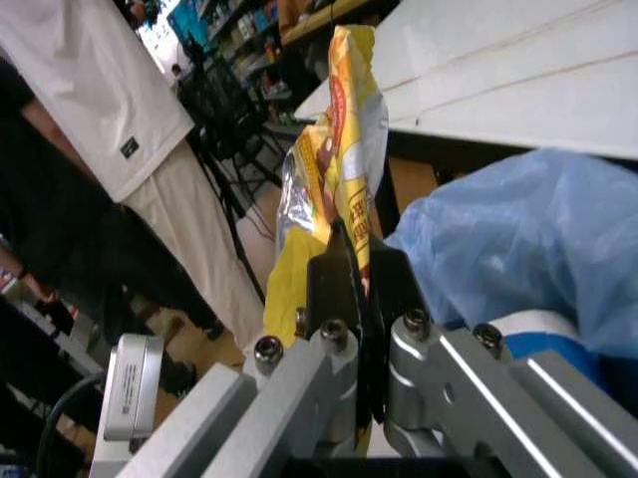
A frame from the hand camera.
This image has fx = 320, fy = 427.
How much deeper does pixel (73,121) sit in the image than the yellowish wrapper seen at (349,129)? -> Approximately 75.6 cm
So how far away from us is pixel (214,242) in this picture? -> Approximately 111.3 cm
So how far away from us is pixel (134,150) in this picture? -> Approximately 92.6 cm
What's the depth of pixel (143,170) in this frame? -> Approximately 94.2 cm
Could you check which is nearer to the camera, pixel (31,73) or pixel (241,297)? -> Pixel (31,73)
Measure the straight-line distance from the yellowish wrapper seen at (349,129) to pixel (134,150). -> Approximately 99.3 cm
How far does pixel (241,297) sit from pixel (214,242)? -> Approximately 19.0 cm
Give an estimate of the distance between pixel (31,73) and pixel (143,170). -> Approximately 30.3 cm
